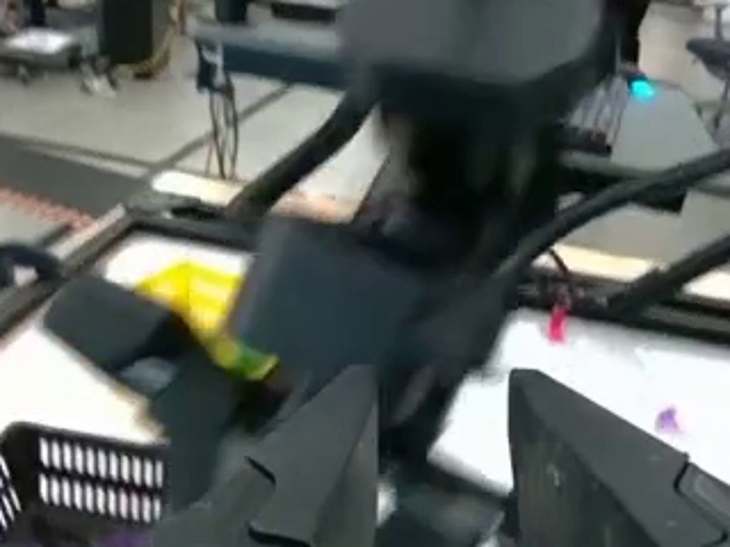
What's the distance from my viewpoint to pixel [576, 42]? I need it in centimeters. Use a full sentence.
From where the picture was taken, pixel [576, 42] is about 17 cm away.

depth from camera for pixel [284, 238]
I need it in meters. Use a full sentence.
The z-distance from the camera to pixel [284, 238] is 0.17 m.

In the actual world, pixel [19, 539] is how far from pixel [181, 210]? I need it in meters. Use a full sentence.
The Euclidean distance from pixel [19, 539] to pixel [181, 210] measures 0.45 m.

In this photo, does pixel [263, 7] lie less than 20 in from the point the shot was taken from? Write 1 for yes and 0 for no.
0

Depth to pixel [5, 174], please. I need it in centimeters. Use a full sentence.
Looking through the camera, pixel [5, 174] is about 301 cm away.

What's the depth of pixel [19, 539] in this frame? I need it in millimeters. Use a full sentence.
The z-distance from the camera to pixel [19, 539] is 410 mm.

